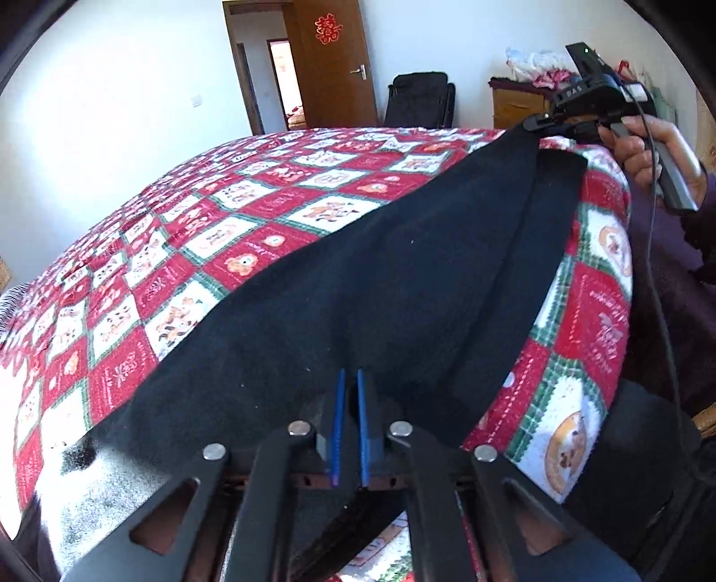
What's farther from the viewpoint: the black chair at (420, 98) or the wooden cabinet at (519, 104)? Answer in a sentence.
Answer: I'd go with the black chair.
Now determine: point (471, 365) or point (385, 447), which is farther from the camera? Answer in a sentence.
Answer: Point (471, 365) is more distant.
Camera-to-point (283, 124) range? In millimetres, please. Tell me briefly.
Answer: Close to 2953 mm.
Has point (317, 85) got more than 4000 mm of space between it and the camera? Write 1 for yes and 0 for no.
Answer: 0
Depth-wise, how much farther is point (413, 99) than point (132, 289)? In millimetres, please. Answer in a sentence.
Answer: Point (413, 99) is 1210 mm farther back.
